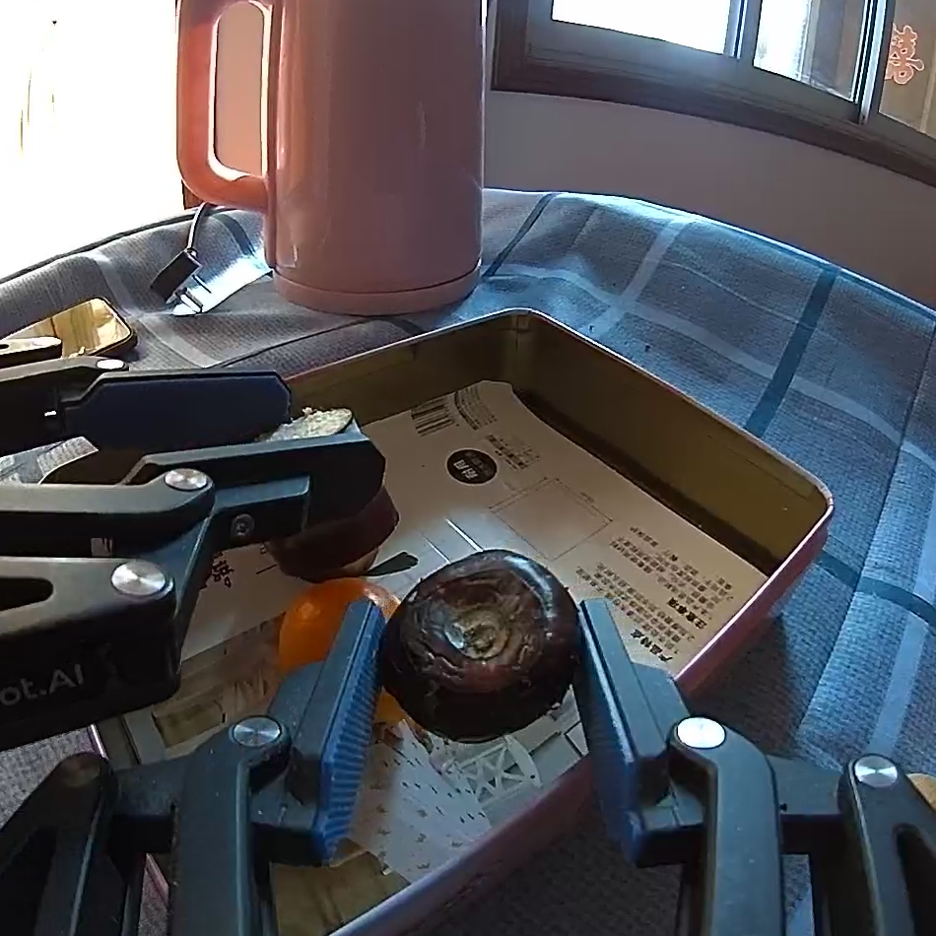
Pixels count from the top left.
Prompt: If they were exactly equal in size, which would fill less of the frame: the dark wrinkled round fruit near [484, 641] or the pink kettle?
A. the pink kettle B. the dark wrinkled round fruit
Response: A. the pink kettle

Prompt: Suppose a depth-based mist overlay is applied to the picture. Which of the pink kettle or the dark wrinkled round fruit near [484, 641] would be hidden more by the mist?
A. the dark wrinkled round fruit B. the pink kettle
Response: B. the pink kettle

